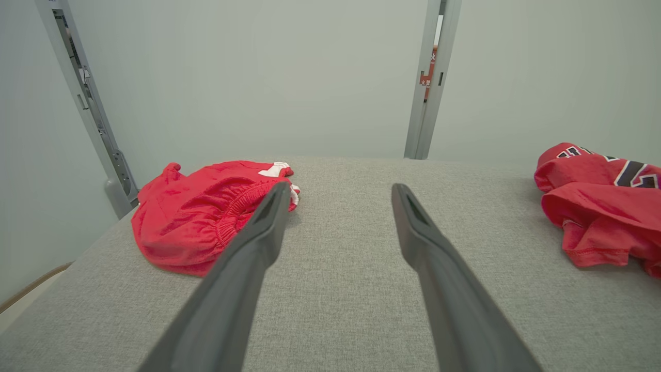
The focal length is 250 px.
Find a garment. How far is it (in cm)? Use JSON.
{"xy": [196, 208], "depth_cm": 25.7}
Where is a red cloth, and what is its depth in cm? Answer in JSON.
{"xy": [602, 198], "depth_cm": 25.0}
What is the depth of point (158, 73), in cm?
70.0
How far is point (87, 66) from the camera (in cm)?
69.5
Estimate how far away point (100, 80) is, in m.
0.715
